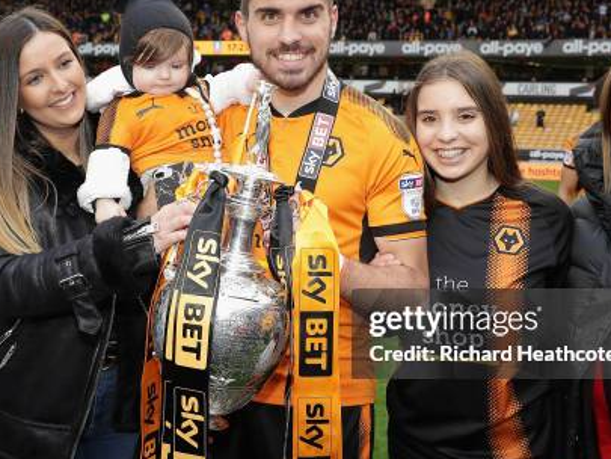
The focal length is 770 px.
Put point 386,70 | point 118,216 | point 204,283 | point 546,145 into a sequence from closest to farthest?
point 204,283
point 118,216
point 546,145
point 386,70

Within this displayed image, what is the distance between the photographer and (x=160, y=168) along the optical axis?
101 inches

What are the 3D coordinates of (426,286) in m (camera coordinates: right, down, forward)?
(0.36, 0.17, 2.35)

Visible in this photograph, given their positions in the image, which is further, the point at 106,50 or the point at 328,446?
the point at 106,50

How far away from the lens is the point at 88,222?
2.34 metres

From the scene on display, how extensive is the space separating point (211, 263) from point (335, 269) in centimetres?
33

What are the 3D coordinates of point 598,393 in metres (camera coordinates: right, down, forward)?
(0.89, 0.50, 2.38)

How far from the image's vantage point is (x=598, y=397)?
7.81 feet

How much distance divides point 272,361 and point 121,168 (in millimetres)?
858

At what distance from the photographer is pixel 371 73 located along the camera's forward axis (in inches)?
1254

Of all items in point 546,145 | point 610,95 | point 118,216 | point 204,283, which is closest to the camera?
point 204,283

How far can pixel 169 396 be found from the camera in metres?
1.80

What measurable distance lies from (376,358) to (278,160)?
0.68 meters

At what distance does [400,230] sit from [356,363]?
43cm

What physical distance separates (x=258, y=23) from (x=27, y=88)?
2.36ft

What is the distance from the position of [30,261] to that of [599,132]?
1.89 meters

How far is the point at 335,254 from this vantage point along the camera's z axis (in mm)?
1895

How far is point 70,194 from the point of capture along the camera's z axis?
2.33 m

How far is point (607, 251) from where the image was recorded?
2.28m

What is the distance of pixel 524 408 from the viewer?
7.95 feet

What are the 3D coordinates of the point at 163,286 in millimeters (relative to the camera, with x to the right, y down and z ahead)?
(-344, 137, 1851)
